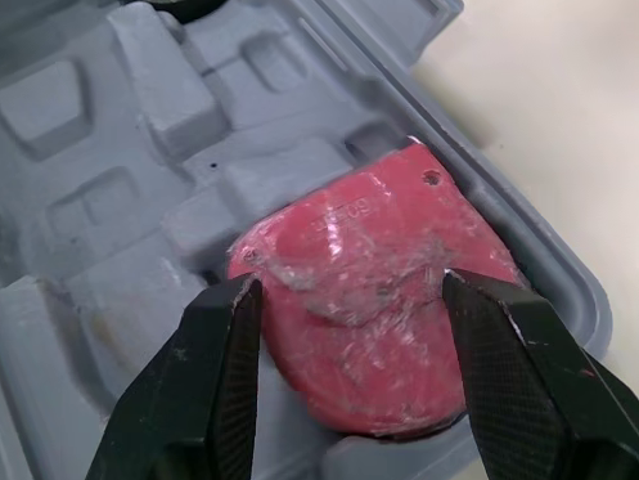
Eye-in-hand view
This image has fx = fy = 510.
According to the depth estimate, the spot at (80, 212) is thirteen centimetres from the camera.
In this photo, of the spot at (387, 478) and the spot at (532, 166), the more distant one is the spot at (532, 166).
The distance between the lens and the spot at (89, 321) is twelve centimetres.
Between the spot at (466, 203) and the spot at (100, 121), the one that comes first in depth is the spot at (466, 203).
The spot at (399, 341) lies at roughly ten centimetres from the camera.
